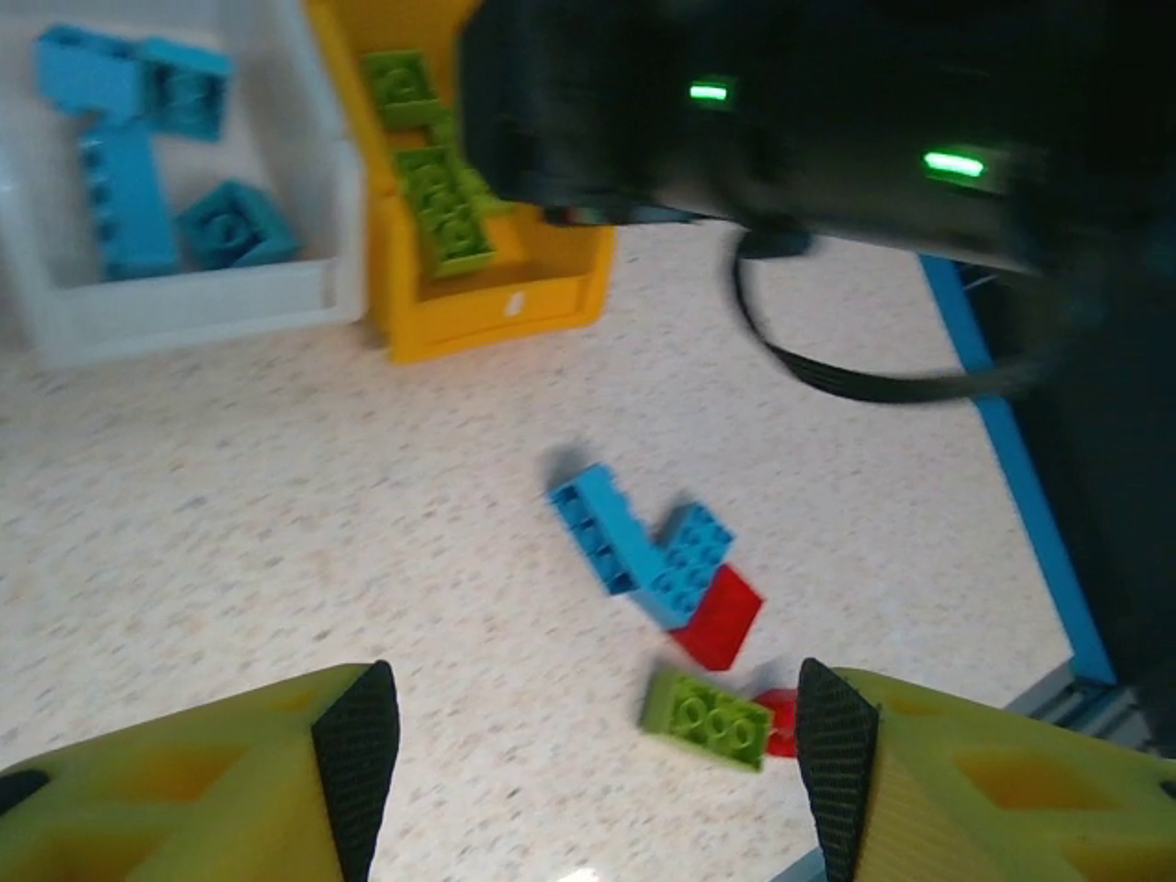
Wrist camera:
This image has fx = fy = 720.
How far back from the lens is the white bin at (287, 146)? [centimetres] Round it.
31 cm
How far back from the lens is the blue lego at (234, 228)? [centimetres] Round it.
31 cm
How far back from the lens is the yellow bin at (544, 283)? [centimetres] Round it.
35 cm
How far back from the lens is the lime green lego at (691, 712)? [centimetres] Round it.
36 cm
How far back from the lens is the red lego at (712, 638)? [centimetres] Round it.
37 cm
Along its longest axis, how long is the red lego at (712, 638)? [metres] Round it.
0.05 m
